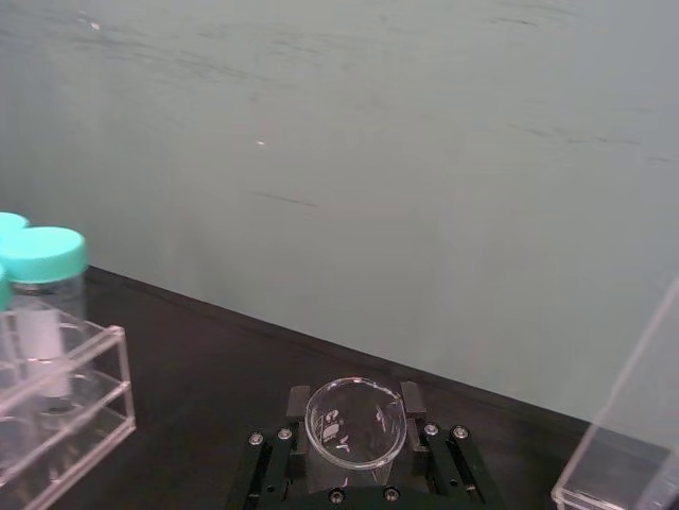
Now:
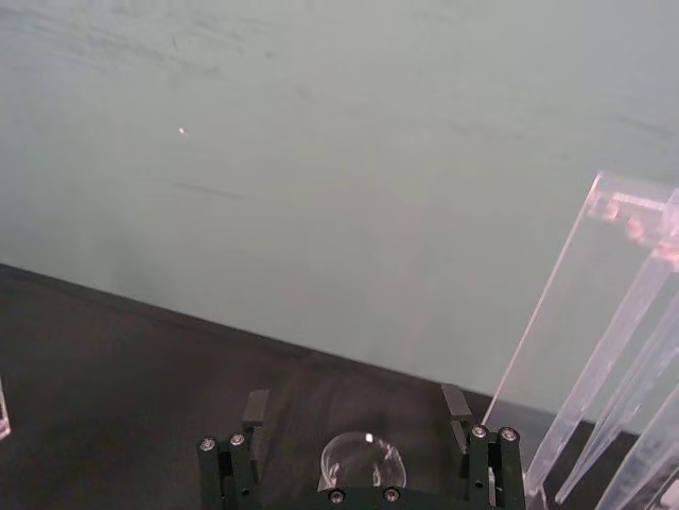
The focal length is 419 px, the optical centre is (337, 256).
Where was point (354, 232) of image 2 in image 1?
[428, 239]
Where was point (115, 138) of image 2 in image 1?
[200, 152]
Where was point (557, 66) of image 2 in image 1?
[656, 62]
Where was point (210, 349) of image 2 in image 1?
[293, 355]
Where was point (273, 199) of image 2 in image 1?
[347, 207]
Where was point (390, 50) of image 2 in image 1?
[468, 57]
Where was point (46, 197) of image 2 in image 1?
[139, 207]
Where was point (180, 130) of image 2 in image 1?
[259, 143]
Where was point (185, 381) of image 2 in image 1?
[272, 386]
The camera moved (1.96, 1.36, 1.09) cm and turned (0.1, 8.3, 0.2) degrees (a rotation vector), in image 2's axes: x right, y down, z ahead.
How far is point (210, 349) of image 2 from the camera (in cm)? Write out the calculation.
Same point in image 1: (293, 355)
Lens distortion: small
With the camera's turn undone = (293, 355) rotated by (-0.1, -8.3, -0.2) degrees = (231, 359)
Shift in x = 231 - 210 = 21 px
Pixels from centre = 231 - 337 = -106 px
Depth = (focal length × move right - pixels from centre × move ahead) / shift = (419 × 1.96 - (-106) × 1.09) / 21 = (821.24 - (-115.54)) / 21 = 936.78 / 21 = 44.6 cm
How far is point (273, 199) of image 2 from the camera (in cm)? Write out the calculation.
Same point in image 1: (347, 207)
Lens distortion: small
With the camera's turn undone = (347, 207) rotated by (-0.1, -8.3, -0.2) degrees = (286, 207)
Shift in x = 286 - 273 = 13 px
Pixels from centre = 286 - 337 = -51 px
Depth = (focal length × move right - pixels from centre × move ahead) / shift = (419 × 1.96 - (-51) × 1.09) / 13 = (821.24 - (-55.59)) / 13 = 876.83 / 13 = 67.4 cm
